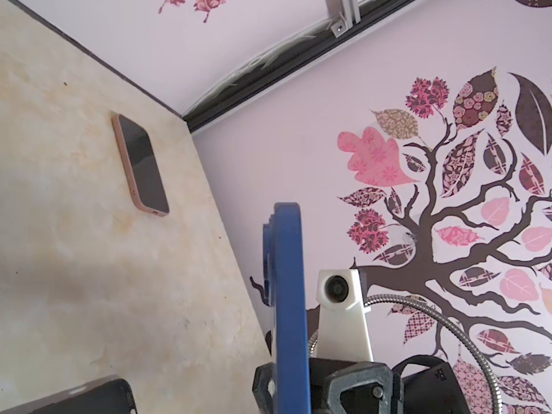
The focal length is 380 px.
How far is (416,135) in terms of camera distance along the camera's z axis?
2.590ft

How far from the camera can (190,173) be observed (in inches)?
30.24

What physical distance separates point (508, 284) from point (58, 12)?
857 mm

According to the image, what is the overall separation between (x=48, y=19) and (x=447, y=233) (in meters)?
0.750

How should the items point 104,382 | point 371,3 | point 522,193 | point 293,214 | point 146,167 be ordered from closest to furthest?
point 293,214, point 104,382, point 146,167, point 522,193, point 371,3

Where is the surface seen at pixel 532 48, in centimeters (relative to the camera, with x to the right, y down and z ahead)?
(50.7, -28.9, 74.8)

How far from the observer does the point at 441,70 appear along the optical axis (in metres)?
0.794

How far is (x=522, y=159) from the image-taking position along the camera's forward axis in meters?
0.722

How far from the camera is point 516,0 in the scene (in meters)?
0.771

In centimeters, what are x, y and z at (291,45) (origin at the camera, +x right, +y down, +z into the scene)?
(3.9, -34.0, 88.3)

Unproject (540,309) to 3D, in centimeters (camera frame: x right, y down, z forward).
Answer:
(48.4, 17.6, 67.4)

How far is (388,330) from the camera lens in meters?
0.752

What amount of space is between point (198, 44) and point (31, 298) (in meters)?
0.568

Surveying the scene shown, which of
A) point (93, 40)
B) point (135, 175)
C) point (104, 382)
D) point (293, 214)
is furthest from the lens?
point (93, 40)

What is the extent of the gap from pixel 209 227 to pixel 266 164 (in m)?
0.218

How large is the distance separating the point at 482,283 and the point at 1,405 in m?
0.731

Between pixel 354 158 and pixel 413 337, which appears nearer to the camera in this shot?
pixel 413 337

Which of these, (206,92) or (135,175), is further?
(206,92)

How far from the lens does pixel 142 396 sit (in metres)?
0.397

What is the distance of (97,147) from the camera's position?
520mm

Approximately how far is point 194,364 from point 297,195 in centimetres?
43.3

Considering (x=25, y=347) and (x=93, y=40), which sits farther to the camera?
(x=93, y=40)

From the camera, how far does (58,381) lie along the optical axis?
32.3 cm
